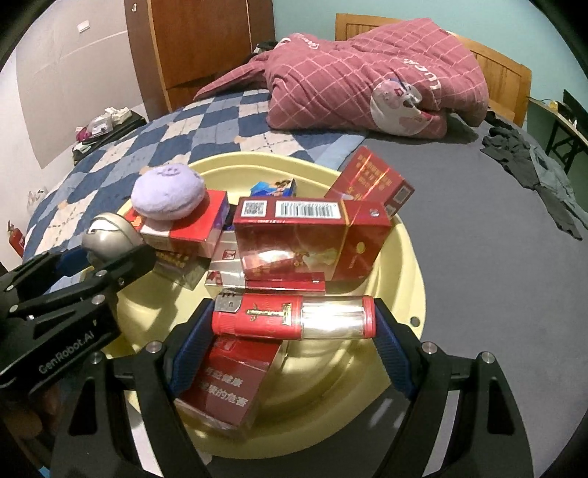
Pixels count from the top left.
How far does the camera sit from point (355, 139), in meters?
It's 0.364 m away.
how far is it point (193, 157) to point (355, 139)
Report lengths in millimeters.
About 286 mm, straight-line.
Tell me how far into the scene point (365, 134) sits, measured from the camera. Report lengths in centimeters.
37.7 cm or so.
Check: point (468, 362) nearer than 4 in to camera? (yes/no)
Yes
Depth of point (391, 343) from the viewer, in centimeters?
About 7.8 cm from the camera.
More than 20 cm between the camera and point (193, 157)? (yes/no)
Yes
